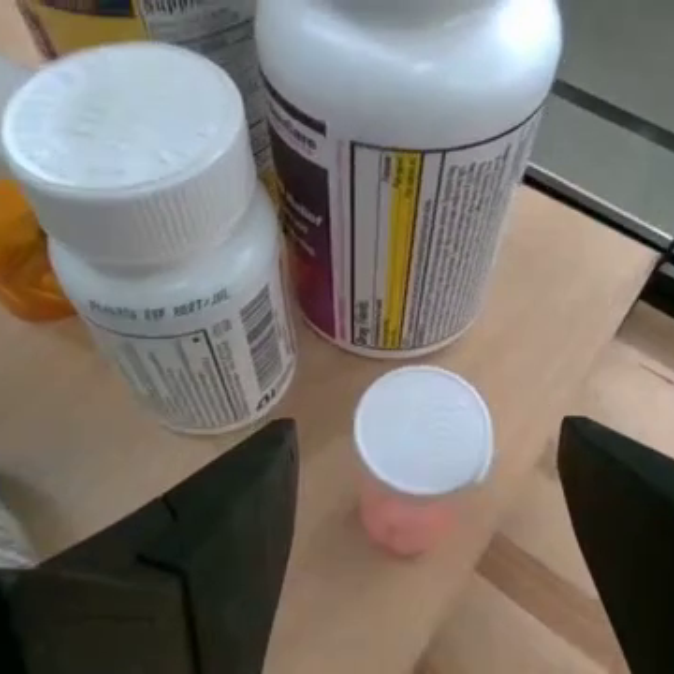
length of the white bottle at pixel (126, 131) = 9.7 cm
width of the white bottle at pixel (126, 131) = 4.6 cm
